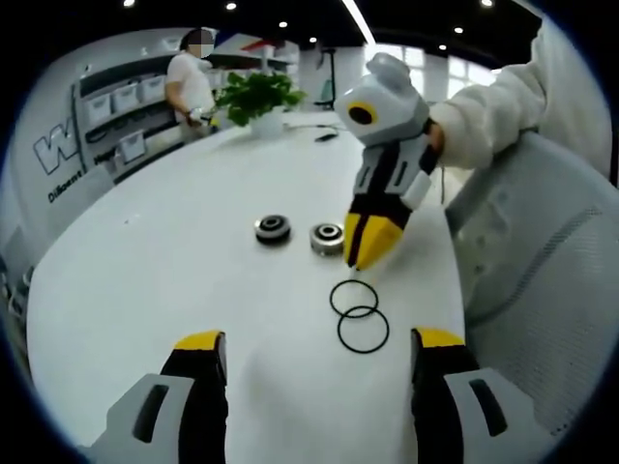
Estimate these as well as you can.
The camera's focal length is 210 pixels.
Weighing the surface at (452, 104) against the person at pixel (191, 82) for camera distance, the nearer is the surface at (452, 104).
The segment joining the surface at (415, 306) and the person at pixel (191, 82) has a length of 173.0 centimetres.
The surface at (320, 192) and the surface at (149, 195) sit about 45.4 centimetres from each other.
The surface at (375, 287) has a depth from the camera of 18.8 centimetres.
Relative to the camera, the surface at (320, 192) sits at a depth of 33.8 centimetres.
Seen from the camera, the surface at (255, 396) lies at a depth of 11.2 centimetres.
